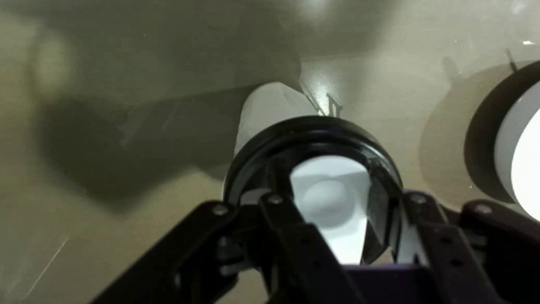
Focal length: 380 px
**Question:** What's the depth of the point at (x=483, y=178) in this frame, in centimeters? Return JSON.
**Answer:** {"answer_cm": 43.0}

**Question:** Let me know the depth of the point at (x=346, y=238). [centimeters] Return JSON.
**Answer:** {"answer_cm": 17.1}

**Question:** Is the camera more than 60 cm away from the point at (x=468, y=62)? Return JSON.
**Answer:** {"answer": false}

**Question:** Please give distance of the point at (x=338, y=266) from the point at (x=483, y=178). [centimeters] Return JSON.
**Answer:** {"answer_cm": 40.8}

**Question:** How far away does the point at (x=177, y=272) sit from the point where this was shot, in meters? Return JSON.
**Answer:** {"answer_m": 0.091}

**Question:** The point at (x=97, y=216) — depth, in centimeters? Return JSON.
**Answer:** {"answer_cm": 42.0}

